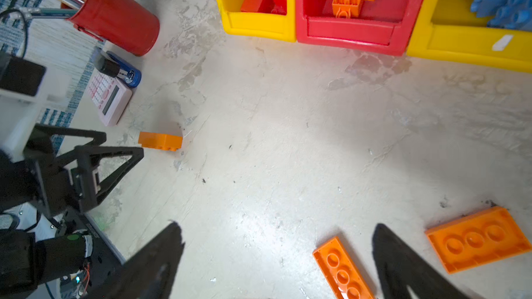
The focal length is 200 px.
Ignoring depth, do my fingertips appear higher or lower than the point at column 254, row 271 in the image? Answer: Higher
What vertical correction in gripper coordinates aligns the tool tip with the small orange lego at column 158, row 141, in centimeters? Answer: 7.0 centimeters down
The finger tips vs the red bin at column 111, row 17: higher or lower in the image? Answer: Lower
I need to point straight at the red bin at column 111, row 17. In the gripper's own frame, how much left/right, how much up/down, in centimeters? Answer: 29.1 centimeters left, 9.5 centimeters up
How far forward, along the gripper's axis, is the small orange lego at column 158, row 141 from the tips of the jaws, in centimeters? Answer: About 20.5 centimeters
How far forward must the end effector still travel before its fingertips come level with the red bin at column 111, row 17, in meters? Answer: About 0.321 meters
